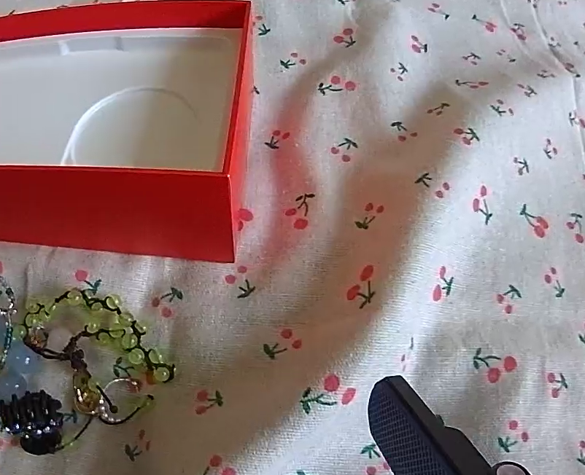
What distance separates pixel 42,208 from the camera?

Around 14.0 cm.

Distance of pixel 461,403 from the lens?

Around 15.4 cm.

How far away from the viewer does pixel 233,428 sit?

Around 13.2 cm.

